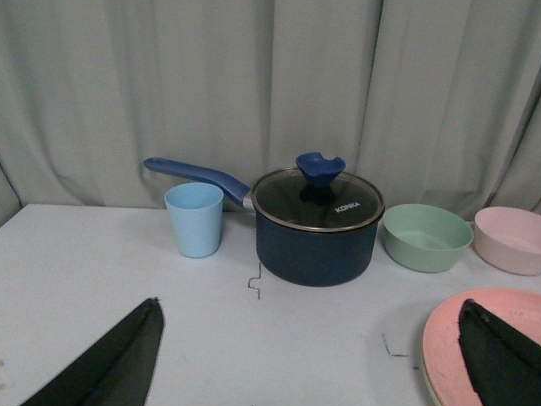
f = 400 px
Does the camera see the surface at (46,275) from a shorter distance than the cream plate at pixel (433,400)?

no

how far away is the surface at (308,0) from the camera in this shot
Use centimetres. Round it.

46 cm.

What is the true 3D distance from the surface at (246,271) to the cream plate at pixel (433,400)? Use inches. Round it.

It's about 10 in.

